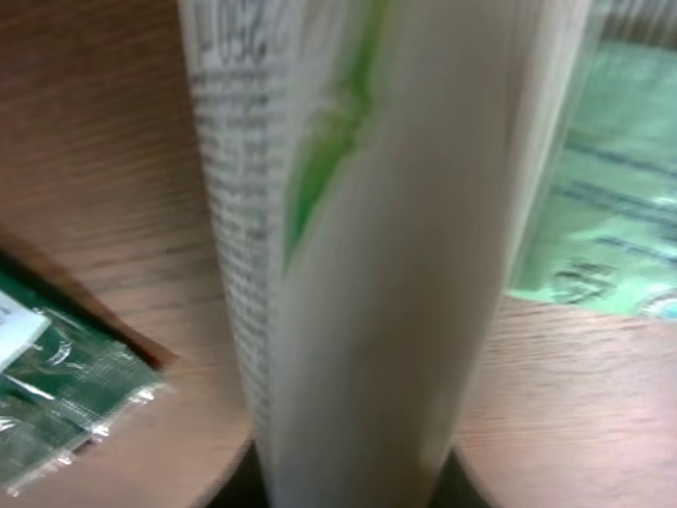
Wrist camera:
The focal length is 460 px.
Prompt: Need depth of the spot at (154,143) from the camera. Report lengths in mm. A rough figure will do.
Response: 114

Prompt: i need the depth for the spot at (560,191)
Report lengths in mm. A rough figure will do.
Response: 117

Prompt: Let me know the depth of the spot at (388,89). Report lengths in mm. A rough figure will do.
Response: 98

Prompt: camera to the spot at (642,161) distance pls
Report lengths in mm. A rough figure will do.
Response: 111

